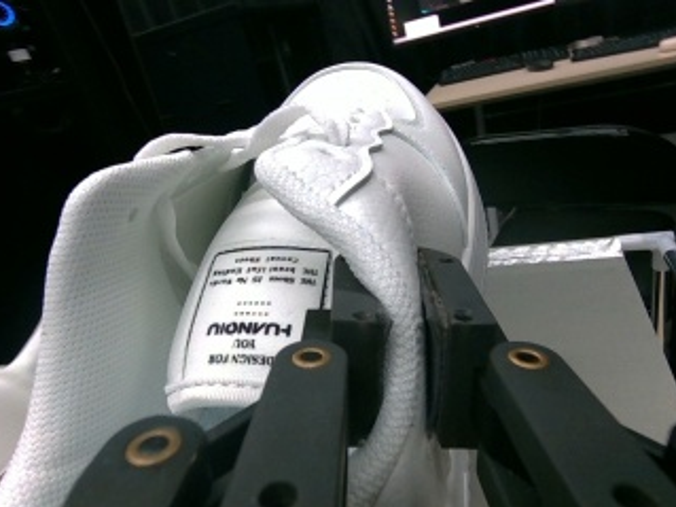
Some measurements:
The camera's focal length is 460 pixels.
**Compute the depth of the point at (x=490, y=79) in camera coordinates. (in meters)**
1.504 meters

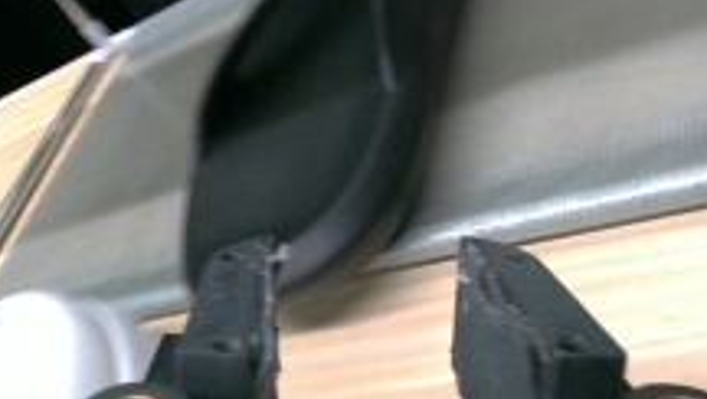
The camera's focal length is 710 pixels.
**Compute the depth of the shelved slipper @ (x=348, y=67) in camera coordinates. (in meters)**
0.247 meters

